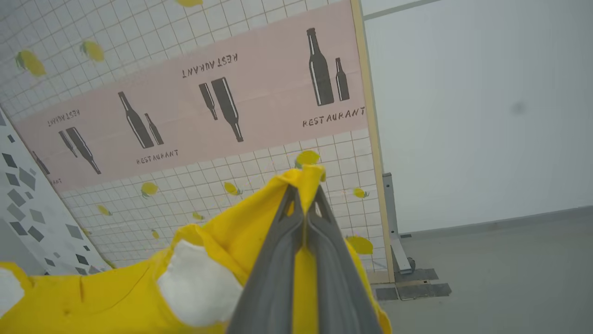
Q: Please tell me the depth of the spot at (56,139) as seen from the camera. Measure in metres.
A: Roughly 0.772 m.
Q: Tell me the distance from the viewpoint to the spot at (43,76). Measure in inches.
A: Roughly 26.8 in.
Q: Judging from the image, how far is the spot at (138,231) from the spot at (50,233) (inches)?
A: Roughly 20.1 in.
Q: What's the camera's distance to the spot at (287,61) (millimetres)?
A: Roughly 579 mm.
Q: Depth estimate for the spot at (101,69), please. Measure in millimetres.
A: Roughly 648 mm.
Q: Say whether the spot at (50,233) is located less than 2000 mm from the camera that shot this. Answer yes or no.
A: Yes.
